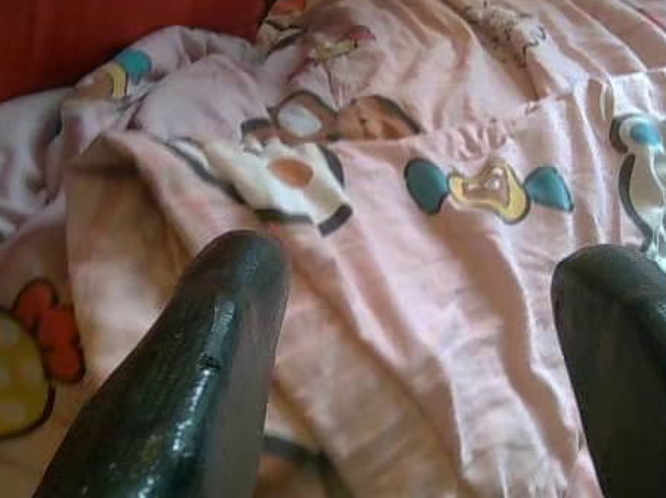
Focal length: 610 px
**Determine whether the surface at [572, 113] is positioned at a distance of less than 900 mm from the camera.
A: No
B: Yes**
B

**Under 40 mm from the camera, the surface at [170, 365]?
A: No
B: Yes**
A

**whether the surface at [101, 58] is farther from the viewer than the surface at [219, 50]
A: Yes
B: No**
B

